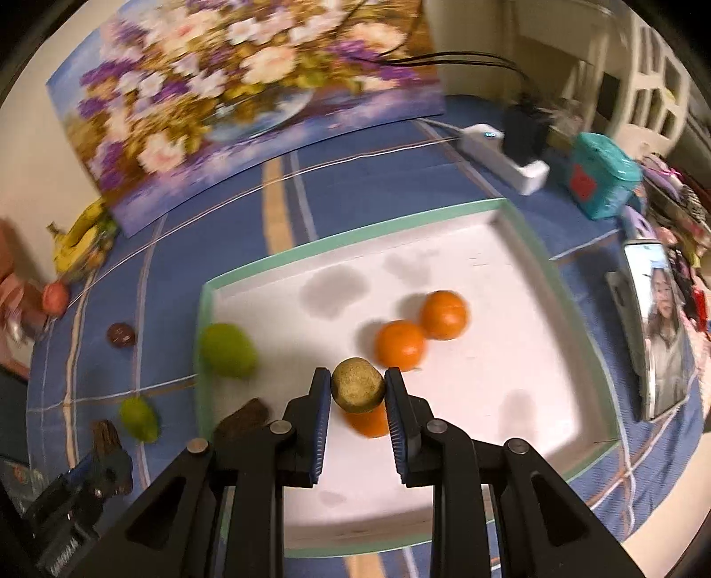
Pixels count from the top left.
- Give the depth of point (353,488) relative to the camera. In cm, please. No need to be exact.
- Approx. 15 centimetres
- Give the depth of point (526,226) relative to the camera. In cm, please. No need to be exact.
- Approx. 19 centimetres
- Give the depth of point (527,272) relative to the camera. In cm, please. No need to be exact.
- Approx. 20 centimetres
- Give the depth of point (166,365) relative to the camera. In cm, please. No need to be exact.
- Approx. 22 centimetres
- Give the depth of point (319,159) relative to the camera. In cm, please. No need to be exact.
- Approx. 32 centimetres
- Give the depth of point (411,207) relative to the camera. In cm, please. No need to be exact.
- Approx. 25 centimetres
